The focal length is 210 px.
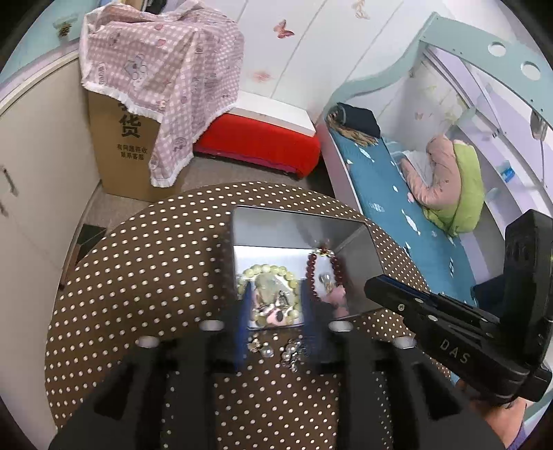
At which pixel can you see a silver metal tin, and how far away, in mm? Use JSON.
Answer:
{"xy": [300, 224], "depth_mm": 201}

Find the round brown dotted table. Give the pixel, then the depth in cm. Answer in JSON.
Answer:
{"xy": [144, 263], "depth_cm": 17.4}

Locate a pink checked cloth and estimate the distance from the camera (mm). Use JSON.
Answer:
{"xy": [162, 76], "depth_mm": 438}

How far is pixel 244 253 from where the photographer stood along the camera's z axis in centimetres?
22.0

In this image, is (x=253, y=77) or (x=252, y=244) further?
(x=253, y=77)

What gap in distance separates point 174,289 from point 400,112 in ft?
6.12

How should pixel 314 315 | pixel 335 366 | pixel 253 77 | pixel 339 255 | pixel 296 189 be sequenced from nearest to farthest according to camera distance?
pixel 335 366, pixel 314 315, pixel 339 255, pixel 296 189, pixel 253 77

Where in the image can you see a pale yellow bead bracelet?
(267, 269)

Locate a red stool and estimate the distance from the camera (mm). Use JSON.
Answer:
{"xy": [259, 142], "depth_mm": 1182}

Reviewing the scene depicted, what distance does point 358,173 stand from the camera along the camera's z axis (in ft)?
3.40

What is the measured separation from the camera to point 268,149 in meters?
1.23

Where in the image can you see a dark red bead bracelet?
[310,267]

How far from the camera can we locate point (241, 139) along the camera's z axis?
3.786 feet

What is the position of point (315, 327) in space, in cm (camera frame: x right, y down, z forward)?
(1.5, 3.8, 7.8)

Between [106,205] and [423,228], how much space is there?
70.17 inches

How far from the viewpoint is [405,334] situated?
24.2 centimetres

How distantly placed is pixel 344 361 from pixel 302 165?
4.580 feet

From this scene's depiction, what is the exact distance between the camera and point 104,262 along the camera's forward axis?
0.15 meters

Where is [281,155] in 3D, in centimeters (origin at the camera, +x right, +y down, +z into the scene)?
(2.5, -47.7, 128.2)

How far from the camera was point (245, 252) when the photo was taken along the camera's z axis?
0.724ft

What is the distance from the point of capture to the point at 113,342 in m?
0.12

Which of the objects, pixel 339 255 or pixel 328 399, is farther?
pixel 339 255

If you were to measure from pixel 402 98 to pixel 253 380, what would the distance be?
184.8 cm
